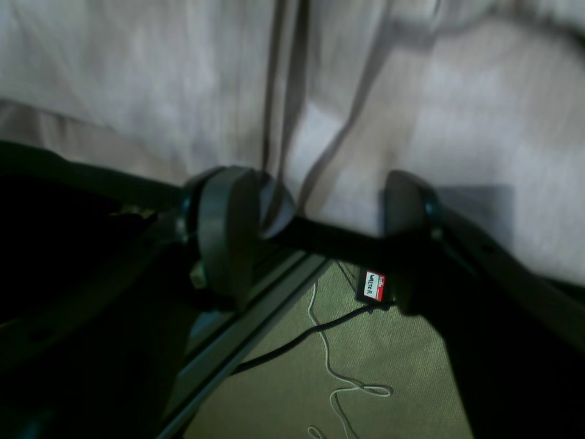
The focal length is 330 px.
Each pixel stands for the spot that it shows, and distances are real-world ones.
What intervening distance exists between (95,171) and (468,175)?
17.5 cm

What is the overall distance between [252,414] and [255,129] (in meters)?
1.380

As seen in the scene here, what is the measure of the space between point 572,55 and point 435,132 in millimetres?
37

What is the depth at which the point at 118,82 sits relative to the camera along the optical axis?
5.66 inches

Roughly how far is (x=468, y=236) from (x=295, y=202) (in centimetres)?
5.5

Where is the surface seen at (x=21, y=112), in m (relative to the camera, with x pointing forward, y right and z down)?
(0.181, -0.139, -0.055)

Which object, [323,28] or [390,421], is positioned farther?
[390,421]

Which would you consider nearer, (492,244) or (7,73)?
(492,244)

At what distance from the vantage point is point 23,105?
0.572ft

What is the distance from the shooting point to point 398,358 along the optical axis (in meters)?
0.897

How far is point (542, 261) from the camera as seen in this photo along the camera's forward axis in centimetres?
9.0

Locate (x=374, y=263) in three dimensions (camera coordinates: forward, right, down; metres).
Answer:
(0.110, 0.028, 0.015)

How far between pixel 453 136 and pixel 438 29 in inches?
1.20

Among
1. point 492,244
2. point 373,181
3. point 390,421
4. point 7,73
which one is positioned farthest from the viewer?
point 390,421

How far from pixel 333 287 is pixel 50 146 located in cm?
79.3

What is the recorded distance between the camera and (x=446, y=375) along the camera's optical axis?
851 mm

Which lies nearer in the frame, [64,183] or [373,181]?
[373,181]

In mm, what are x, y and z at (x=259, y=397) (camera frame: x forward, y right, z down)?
(1205, -114, 639)

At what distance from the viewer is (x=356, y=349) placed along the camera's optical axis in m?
0.952

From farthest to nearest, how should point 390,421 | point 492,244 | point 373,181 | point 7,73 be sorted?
point 390,421 > point 7,73 > point 373,181 > point 492,244

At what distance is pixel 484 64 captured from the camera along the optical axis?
89mm

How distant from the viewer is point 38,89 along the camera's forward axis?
0.160m

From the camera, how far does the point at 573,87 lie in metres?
0.081
